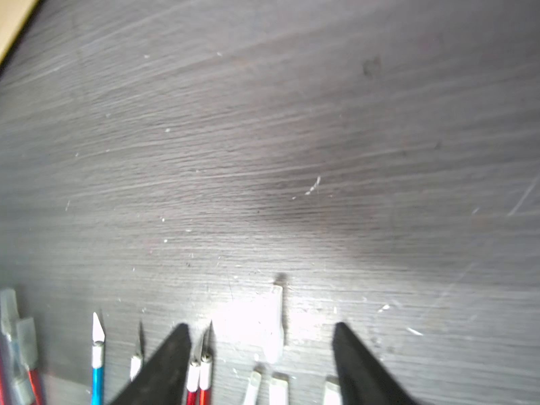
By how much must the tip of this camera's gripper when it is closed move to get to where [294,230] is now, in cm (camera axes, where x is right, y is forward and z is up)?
(1.5, 4.0, 3.6)

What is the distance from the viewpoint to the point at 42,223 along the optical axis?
0.206 metres

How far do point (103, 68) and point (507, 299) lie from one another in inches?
10.74

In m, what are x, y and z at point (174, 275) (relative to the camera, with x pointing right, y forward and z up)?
(-0.071, 0.167, -0.051)

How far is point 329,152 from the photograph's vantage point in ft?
0.408

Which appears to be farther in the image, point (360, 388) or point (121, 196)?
point (121, 196)

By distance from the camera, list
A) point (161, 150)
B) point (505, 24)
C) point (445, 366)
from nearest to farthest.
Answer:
point (505, 24) < point (445, 366) < point (161, 150)

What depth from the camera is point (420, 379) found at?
0.405 ft

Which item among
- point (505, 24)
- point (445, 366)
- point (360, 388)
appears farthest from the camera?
point (445, 366)

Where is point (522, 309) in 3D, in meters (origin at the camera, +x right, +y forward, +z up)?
(0.117, 0.107, -0.046)

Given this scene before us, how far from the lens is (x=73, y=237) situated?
0.641 ft

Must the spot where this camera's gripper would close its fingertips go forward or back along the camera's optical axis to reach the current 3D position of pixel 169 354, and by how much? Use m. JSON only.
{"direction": "back", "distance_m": 0.022}

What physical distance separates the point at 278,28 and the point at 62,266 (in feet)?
0.838

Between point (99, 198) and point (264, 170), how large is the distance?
0.141 meters

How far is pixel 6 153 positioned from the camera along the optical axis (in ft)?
0.689

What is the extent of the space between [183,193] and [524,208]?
0.181m

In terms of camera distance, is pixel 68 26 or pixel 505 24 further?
pixel 68 26

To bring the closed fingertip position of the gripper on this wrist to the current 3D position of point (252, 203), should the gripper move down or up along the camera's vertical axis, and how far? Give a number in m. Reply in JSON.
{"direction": "up", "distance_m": 0.050}

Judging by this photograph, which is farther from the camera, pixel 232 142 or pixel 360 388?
pixel 232 142

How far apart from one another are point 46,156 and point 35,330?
16.9 centimetres

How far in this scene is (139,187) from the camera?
6.54 inches

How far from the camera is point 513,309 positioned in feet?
0.353

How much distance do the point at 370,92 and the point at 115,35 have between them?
17.3cm

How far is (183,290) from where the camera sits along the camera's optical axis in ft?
0.545

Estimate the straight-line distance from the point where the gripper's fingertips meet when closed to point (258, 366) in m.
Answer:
0.080

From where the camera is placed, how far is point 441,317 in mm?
117

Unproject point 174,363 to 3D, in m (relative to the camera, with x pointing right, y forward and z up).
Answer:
(-0.032, 0.074, -0.050)
